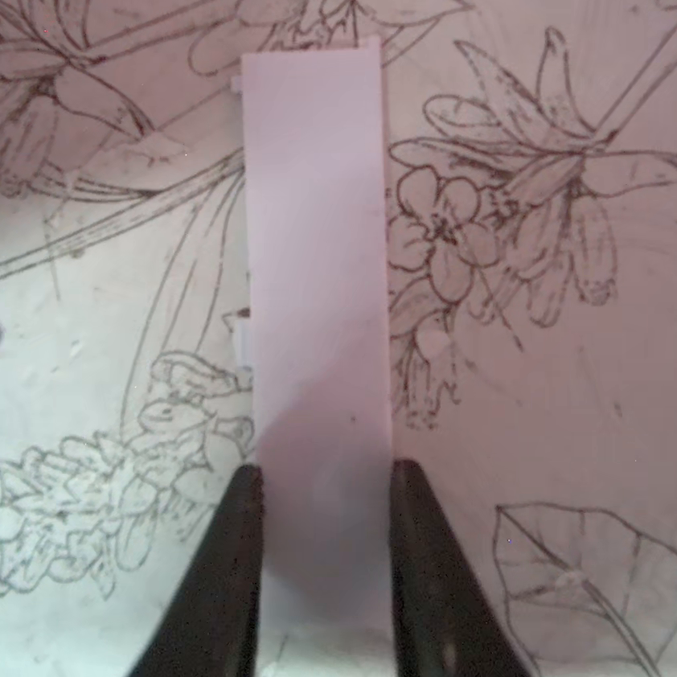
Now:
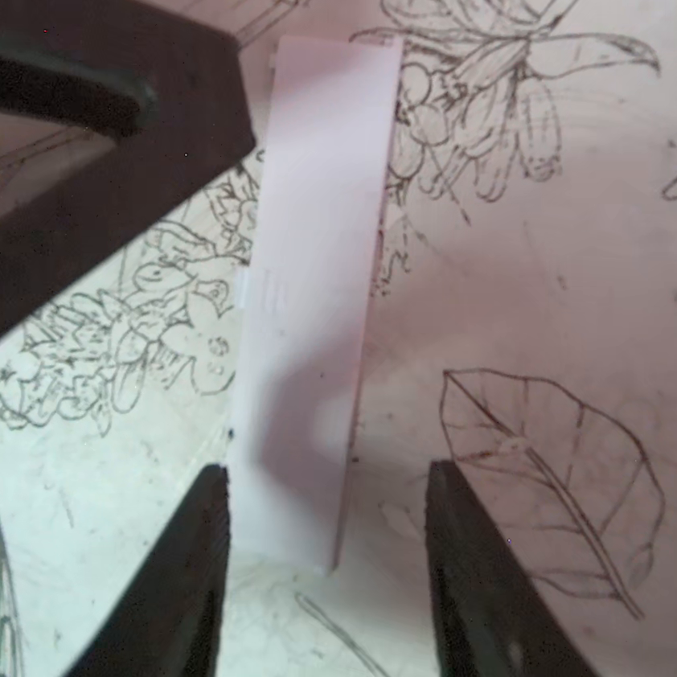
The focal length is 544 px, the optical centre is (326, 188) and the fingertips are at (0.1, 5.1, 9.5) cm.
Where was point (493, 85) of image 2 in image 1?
[546, 203]
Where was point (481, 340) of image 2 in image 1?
[535, 472]
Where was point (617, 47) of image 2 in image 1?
[673, 166]
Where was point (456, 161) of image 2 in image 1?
[507, 283]
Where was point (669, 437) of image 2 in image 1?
out of view
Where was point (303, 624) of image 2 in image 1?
out of view
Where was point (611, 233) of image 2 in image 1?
[667, 358]
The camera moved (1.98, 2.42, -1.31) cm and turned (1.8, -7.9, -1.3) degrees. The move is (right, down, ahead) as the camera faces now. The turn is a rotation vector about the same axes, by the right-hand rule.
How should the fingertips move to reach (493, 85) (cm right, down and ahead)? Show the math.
Match in image 1: (546, 203)
Lens distortion: small
With the camera's turn undone = (546, 203) rotated by (-1.8, 7.9, 1.3) degrees = (639, 228)
Parallax in x = 639 − 493 = 146 px
Pixels from centre = 639 − 326 = 313 px
Depth = (focal length × move right − pixels from centre × move ahead) ÷ parallax = (544 × 1.98 − 313 × (-1.31)) ÷ 146 = (1077.12 − (-410.03)) ÷ 146 = 1487.15 ÷ 146 = 10.2 cm
Right of the camera = (x − centre x) × depth ÷ focal length = (493 − 326) × 10.2 ÷ 544 = 3.1 cm
Down from the camera = (y − centre y) × depth ÷ focal length = (85 − 188) × 10.2 ÷ 544 = -1.9 cm
Offset = (right, down, depth) − fingertips = (3.1, -1.9, 10.2) − (0.1, 5.1, 9.5) = (3.0, -7.0, 0.7) cm
Would the fingertips close on that exact spot? no
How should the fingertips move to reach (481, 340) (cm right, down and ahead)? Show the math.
Match in image 1: (535, 472)
Lens distortion: small
With the camera's turn undone = (535, 472) rotated by (-1.8, 7.9, 1.3) degrees = (624, 520)
Parallax in y = 520 − 340 = 180 px
Pixels from centre = 520 − 188 = 332 px
Depth = (focal length × move down − pixels from centre × move ahead) ÷ parallax = (544 × 2.42 − 332 × (-1.31)) ÷ 180 = (1316.48 − (-434.92)) ÷ 180 = 1751.4 ÷ 180 = 9.7 cm
Right of the camera ≈ 2.8 cm
Down from the camera ≈ 2.5 cm
Offset = (right, down, depth) − fingertips = (2.8, 2.5, 9.7) − (0.1, 5.1, 9.5) = (2.7, -2.6, 0.2) cm
Would the fingertips close on that exact spot? no
